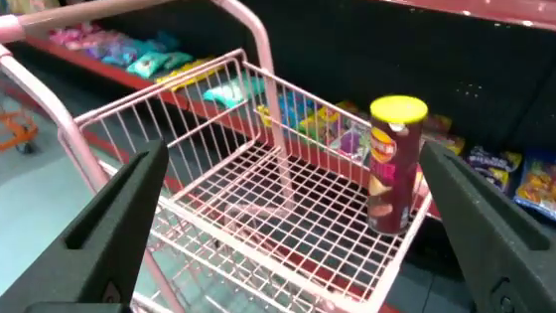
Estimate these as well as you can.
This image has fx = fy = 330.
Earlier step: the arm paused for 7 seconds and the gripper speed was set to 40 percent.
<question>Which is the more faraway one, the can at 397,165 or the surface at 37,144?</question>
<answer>the surface at 37,144</answer>
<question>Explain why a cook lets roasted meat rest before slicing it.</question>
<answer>Resting helps the meat keep its juices when it is sliced.</answer>
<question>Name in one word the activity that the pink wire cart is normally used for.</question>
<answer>Shopping</answer>
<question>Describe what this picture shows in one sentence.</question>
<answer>A pair of dark gripper fingers is open in front of a pink wire cart with a tall cylindrical container in it, and colorful packages sit on a shelf behind.</answer>
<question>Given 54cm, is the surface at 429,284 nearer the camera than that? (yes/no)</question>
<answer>no</answer>
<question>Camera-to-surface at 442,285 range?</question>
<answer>100.5cm</answer>
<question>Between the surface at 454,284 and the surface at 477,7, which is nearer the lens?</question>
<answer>the surface at 477,7</answer>
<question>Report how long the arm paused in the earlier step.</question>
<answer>The arm paused for 7 seconds.</answer>
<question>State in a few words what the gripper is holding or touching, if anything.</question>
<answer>Nothing, the gripper is empty</answer>
